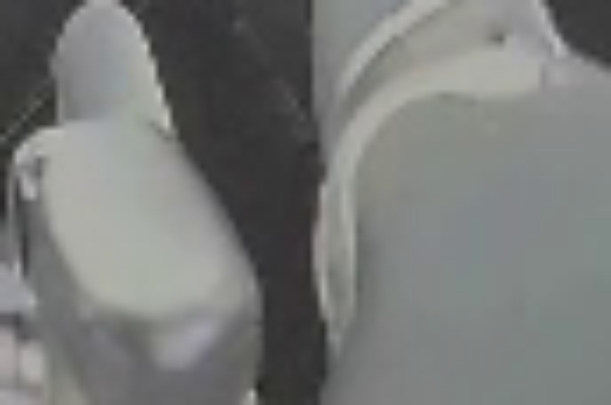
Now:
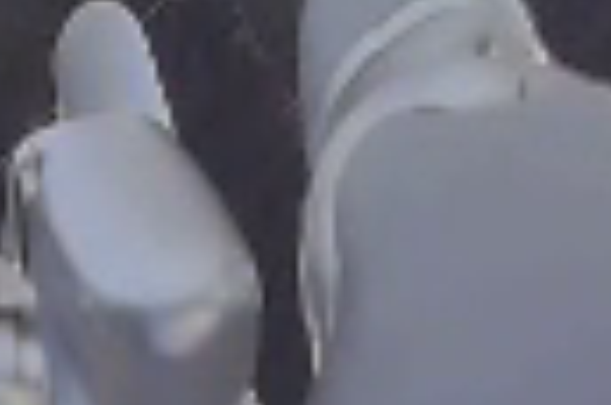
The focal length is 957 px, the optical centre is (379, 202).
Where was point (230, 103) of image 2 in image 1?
[233, 97]
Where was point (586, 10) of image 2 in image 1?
out of view
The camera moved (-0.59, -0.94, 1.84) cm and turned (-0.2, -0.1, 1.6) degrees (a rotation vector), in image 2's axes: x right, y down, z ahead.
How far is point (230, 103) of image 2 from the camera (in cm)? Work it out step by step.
Same point in image 1: (233, 97)
Lens distortion: too large to triangulate
Depth by eye ≈ 103.4 cm
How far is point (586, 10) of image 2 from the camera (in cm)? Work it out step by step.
Same point in image 1: out of view, so can't triangulate
Depth by eye ≈ 104.8 cm
